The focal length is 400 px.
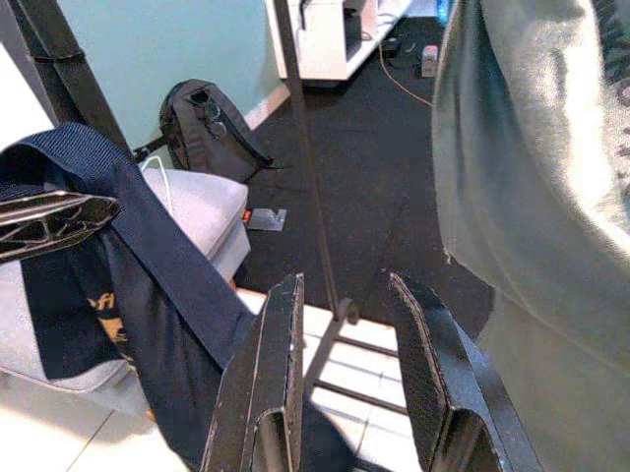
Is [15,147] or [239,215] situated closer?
[15,147]

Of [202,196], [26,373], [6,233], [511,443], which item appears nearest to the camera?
[511,443]

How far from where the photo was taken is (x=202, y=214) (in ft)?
2.740

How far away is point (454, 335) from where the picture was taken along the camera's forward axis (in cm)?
8.2

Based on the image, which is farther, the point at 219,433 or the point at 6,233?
the point at 6,233

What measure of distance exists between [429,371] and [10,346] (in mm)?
784

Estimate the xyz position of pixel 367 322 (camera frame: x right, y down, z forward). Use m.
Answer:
(0.126, 0.224, 0.955)

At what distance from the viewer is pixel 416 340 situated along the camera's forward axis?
0.275ft

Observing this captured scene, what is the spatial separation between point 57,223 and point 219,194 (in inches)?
28.01

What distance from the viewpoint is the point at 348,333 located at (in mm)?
940

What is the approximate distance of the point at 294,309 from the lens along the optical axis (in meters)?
0.090

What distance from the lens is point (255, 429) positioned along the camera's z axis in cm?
6.4

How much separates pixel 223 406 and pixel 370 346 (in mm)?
879

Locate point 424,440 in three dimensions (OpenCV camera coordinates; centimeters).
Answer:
(2.1, 4.1, 7.6)

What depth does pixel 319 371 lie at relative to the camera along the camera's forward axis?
2.873 feet

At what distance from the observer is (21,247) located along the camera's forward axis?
169 millimetres

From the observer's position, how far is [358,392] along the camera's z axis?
0.845m

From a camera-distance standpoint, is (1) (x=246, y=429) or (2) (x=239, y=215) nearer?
(1) (x=246, y=429)

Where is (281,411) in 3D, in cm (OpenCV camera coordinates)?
(-0.6, 3.1, 6.7)

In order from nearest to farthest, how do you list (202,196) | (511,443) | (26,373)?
(511,443) < (26,373) < (202,196)

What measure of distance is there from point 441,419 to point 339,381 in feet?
2.783

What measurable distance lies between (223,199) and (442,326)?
2.708 ft
